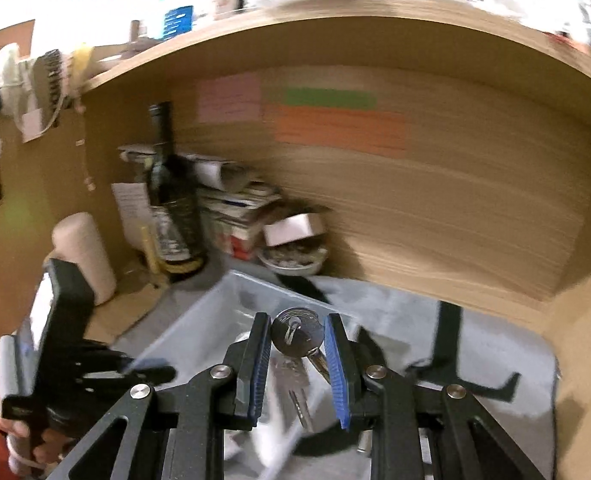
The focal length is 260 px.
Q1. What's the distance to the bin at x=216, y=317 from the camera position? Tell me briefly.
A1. Around 30.1 cm.

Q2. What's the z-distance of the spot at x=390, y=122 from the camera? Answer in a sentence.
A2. I'd estimate 32.4 cm.

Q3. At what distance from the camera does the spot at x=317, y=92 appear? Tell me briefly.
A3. Close to 34.9 cm.

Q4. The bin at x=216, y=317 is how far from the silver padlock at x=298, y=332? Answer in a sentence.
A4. They're about 21.2 cm apart.

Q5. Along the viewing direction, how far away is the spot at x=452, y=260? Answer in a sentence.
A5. It's 36.4 cm away.

